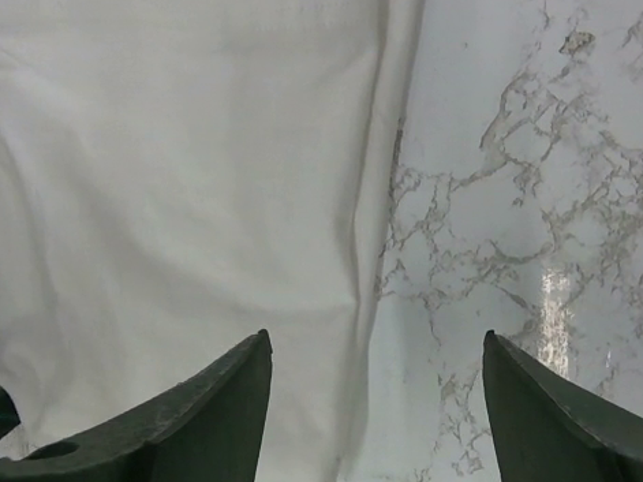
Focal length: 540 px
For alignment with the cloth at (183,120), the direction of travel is left.
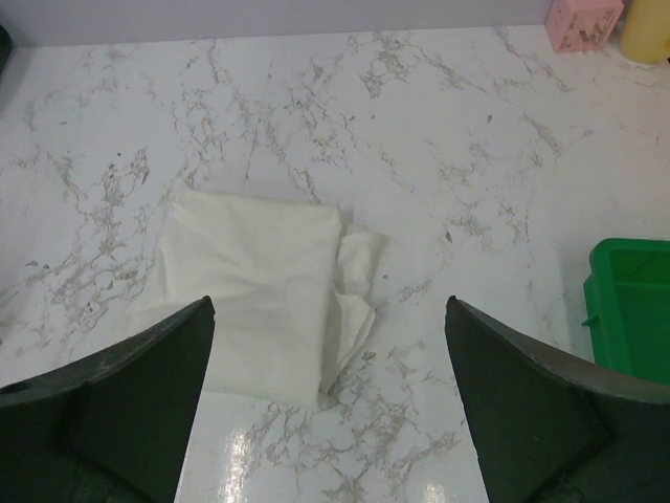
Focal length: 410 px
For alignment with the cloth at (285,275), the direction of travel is left.
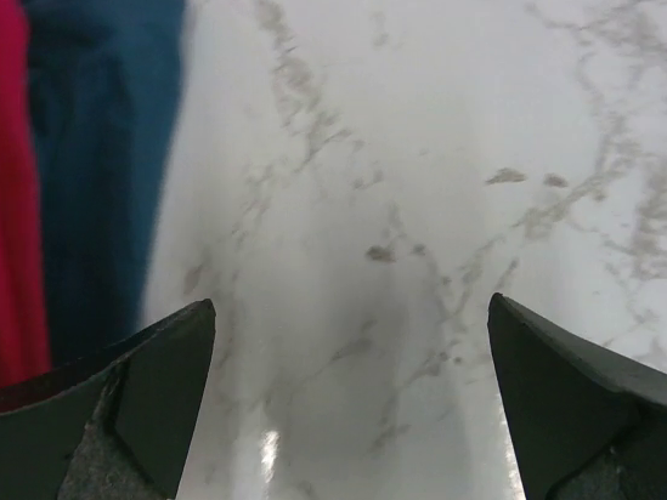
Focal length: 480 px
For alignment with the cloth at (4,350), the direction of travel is left.
